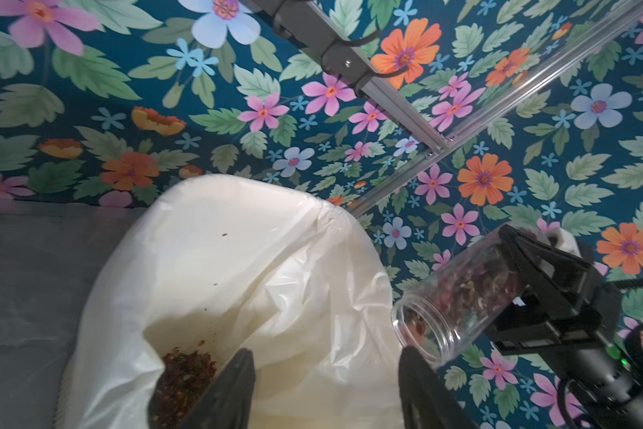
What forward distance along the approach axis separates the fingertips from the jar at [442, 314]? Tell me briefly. Estimated 3.1 inches.
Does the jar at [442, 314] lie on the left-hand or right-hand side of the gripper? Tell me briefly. For the jar at [442, 314], it's right.
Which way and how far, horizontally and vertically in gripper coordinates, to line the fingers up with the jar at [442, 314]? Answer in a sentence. It's 3.1 inches right and 2.6 inches down in the gripper's frame.
